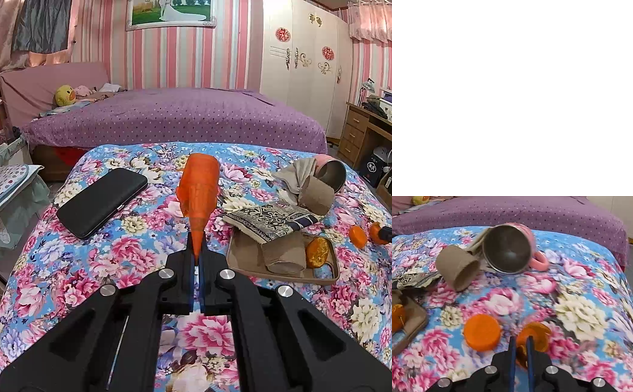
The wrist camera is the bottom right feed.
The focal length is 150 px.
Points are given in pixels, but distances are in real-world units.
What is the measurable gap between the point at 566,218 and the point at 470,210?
59.4cm

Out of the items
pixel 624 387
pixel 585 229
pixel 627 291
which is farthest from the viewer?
pixel 585 229

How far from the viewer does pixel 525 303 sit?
18.9 cm

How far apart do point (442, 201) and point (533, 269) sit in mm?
1907

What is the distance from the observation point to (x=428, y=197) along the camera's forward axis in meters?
1.472

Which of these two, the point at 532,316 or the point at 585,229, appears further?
the point at 585,229

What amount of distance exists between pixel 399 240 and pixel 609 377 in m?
0.642

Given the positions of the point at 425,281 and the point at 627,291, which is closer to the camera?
the point at 425,281

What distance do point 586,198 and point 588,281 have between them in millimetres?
2128

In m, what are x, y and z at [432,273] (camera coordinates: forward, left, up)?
(0.233, 0.135, 0.036)

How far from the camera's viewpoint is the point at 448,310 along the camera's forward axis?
0.607ft

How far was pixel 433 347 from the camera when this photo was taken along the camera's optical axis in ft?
0.472

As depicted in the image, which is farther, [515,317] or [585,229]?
[585,229]

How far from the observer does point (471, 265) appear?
0.196 m

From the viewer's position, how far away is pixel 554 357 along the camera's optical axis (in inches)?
5.29

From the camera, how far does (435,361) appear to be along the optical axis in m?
0.132

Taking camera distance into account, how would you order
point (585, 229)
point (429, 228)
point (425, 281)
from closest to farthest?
1. point (425, 281)
2. point (585, 229)
3. point (429, 228)

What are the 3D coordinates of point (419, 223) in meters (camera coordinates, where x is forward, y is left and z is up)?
(0.952, 0.732, 0.553)

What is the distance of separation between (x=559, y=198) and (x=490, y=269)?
4.531 ft

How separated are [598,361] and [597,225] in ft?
2.804

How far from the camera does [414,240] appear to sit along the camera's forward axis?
14.80 inches

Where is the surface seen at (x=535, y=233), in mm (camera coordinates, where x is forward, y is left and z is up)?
(339, -53, 144)

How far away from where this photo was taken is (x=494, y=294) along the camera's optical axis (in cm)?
20.4
